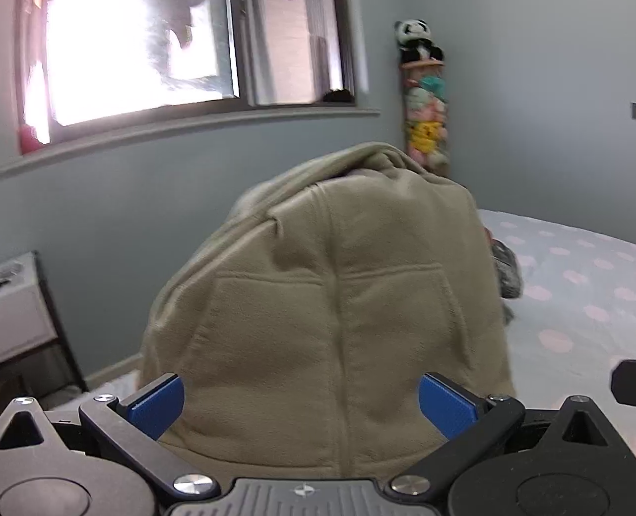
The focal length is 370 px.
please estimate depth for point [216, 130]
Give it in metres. 1.353 m.
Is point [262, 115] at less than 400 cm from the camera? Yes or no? Yes.
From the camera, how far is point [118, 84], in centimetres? 117.0 cm.
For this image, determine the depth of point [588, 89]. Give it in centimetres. 146.4 cm.
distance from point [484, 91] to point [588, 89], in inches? 25.6 in.
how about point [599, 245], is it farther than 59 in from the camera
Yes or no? No.
